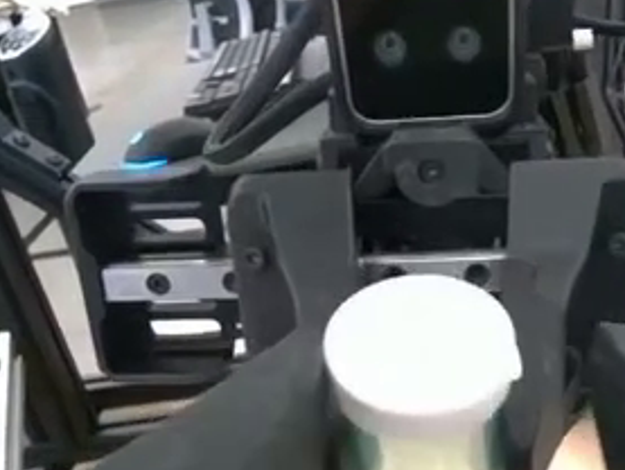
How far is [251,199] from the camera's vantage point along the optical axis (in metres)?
0.165

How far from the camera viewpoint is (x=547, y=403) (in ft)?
0.366

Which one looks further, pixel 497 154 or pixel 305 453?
pixel 497 154

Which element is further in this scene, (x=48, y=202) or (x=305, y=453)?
(x=48, y=202)

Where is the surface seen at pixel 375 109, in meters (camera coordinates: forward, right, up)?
(0.186, 0.017, 0.032)

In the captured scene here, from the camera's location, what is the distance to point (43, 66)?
169.4 cm

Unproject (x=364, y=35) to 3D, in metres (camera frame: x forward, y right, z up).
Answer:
(0.175, 0.013, 0.048)

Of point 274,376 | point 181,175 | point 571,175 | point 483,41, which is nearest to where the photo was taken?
point 274,376

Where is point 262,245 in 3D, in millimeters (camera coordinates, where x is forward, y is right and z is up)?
(164, -10, -2)

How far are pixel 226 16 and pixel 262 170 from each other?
11.597 ft

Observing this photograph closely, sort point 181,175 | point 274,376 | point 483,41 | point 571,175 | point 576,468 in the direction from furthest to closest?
point 576,468
point 181,175
point 483,41
point 571,175
point 274,376

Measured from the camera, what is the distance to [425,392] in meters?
0.092

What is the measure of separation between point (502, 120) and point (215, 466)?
0.137m

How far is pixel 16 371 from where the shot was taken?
46.2 cm

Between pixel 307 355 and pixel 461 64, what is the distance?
107 mm

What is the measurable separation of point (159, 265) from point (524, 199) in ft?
0.309

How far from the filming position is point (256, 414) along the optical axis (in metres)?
0.076

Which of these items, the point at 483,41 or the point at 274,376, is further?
the point at 483,41

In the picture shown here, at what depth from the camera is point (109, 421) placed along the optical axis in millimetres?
514

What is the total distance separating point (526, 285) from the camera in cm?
13.4

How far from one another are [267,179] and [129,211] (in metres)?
0.048

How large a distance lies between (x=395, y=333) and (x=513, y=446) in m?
0.026

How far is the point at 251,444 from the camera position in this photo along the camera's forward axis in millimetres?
70
